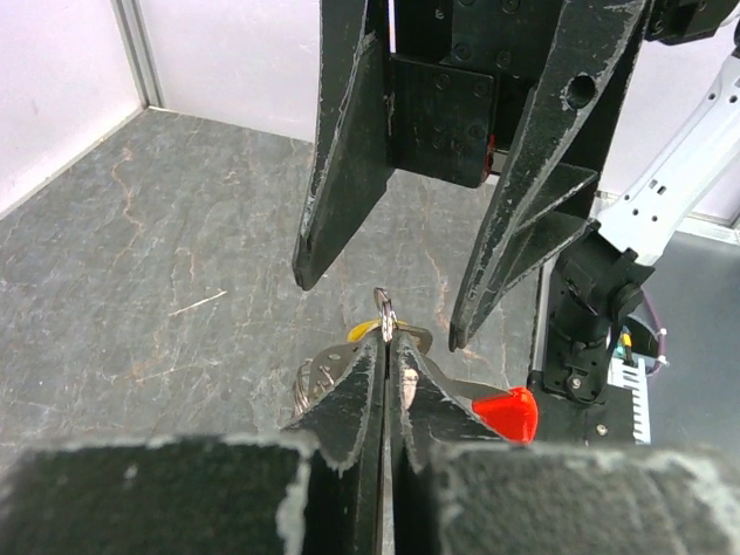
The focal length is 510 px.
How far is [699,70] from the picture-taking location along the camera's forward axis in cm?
63.5

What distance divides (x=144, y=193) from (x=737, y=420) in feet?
2.626

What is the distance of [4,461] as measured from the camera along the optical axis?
469 millimetres

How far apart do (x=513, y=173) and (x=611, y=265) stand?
0.388m

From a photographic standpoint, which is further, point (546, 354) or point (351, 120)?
point (546, 354)

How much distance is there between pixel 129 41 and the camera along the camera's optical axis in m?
0.851

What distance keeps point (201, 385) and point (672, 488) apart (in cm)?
54.5

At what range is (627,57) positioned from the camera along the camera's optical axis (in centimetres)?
14.4

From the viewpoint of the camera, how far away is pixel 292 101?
85.8 cm

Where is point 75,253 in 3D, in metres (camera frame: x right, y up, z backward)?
(-0.370, 0.030, -0.651)

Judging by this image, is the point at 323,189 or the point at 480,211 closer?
the point at 323,189

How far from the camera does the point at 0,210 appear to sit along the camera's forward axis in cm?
69.8

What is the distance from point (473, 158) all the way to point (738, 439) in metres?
0.515

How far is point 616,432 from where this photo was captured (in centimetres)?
50.9

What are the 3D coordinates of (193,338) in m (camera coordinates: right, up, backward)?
(-0.195, -0.068, -0.569)

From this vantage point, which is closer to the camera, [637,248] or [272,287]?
[637,248]

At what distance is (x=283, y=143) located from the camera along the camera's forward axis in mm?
845

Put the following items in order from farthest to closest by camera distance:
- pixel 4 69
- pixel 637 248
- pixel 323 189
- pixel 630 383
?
pixel 4 69, pixel 630 383, pixel 637 248, pixel 323 189

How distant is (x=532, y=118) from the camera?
0.464 feet

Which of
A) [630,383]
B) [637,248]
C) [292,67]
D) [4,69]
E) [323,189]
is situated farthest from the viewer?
[292,67]

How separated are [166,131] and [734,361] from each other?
2.905 feet

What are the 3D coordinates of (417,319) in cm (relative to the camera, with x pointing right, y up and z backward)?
(5.7, -5.0, -60.6)

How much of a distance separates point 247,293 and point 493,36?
501 millimetres
